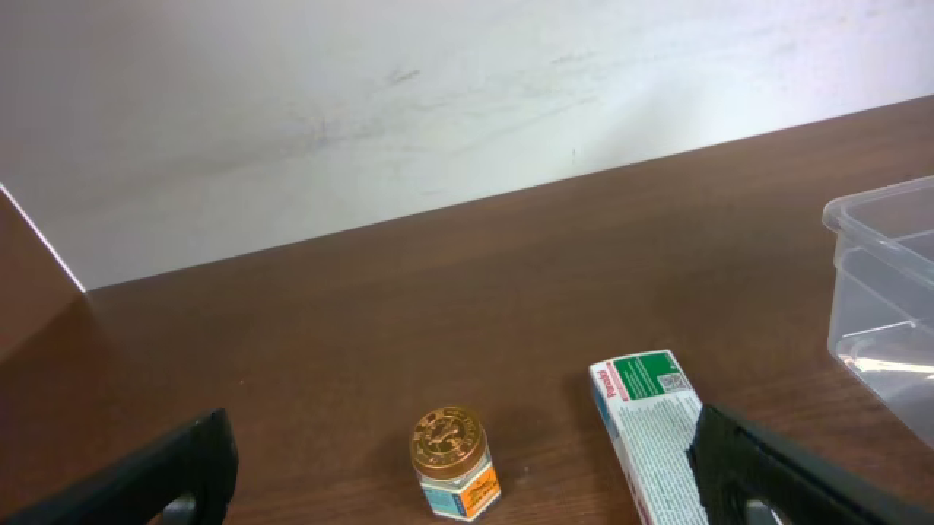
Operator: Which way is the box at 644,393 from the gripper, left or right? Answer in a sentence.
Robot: To reach the box at 644,393, the hand has to go right.
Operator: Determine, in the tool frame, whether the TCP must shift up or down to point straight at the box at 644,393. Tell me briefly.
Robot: It's down.
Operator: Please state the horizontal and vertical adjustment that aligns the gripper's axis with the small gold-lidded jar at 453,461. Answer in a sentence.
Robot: The in-plane displacement between the gripper axis and the small gold-lidded jar at 453,461 amounts to 0.007 m left and 0.118 m down.
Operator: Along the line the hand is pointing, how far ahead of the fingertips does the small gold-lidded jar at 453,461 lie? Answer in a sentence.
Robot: Moving straight along its axis, the tool tip reaches the level of the small gold-lidded jar at 453,461 after 0.096 m.
